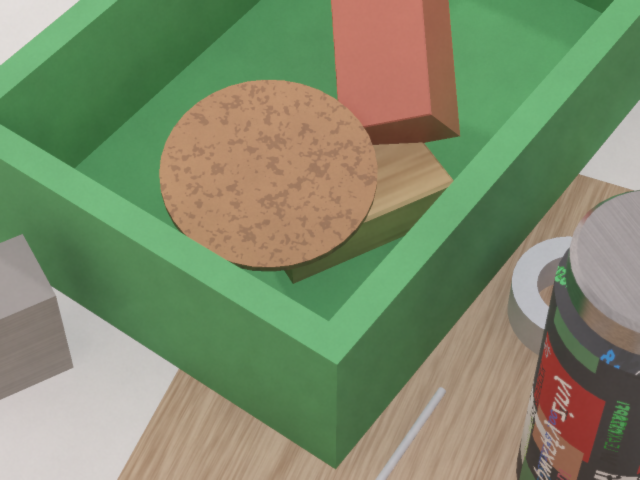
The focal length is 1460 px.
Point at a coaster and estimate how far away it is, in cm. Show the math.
Pixel: (269, 174)
Edge pixels: (181, 119), (359, 226)
Size in the image = sqrt((359 - 181)**2 + (226 - 119)**2) = 208 px
True size ~ 9.0 cm
Depth = focal length * true size / size in the image = 1460 * 9.0 / 208 = 63.2 cm
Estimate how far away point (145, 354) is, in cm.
60.6
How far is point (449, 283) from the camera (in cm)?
58.0
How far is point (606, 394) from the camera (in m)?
0.466
